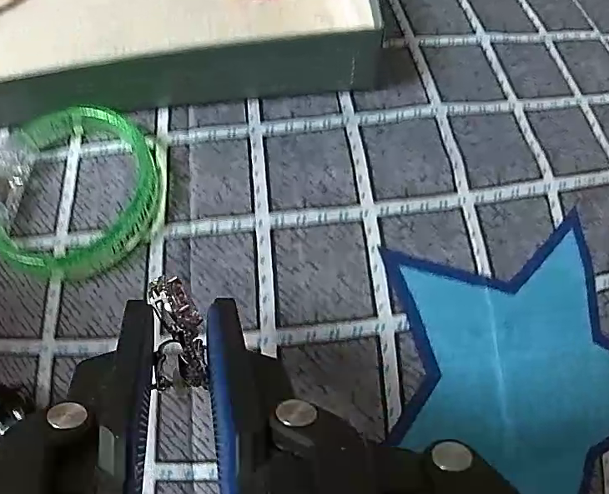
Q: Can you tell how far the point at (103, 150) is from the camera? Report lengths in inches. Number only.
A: 7.8
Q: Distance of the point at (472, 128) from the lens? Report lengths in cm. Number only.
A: 20.5
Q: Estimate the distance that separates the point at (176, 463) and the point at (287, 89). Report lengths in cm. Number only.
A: 14.9
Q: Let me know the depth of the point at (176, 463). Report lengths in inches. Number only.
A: 5.8
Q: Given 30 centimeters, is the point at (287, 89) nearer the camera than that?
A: Yes
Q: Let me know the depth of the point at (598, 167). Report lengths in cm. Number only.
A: 19.7
